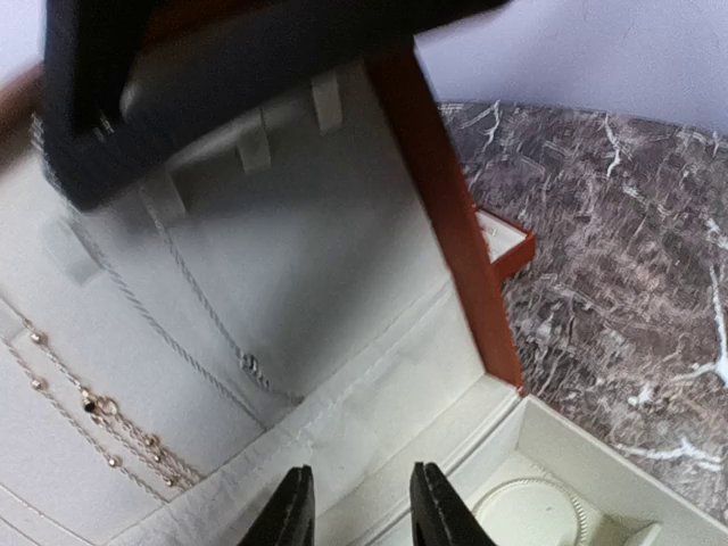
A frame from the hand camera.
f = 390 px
> Tell me if the spot at x=316, y=162 is beyond 10 inches from the camera. True or false?
False.
> How far apart, point to point, are the spot at x=383, y=81 and the spot at x=623, y=254 (inches)? A rough figure will do.
10 inches.
> How far apart are the spot at x=595, y=48 and the spot at x=216, y=502 in real space, point to point (inches)? A rough figure will do.
26 inches.
> Which is closer: the spot at x=595, y=48, the spot at x=51, y=129?
The spot at x=51, y=129.
> Check whether the spot at x=529, y=393 lies at a greater depth than the spot at x=216, y=502. True or false?
True.
> How much distance separates the camera from the spot at x=623, y=254 (inches)? A rough figure will do.
10 inches.
